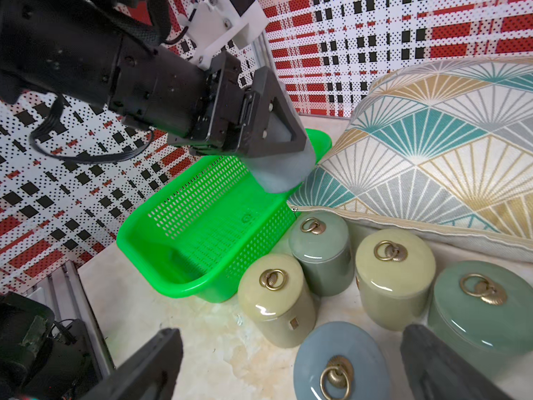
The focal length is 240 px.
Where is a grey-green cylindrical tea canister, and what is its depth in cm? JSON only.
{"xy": [319, 234], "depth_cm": 30.1}
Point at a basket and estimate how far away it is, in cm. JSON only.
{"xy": [210, 222], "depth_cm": 51.5}
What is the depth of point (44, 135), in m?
0.46
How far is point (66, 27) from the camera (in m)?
0.14
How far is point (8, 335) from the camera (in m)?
0.26
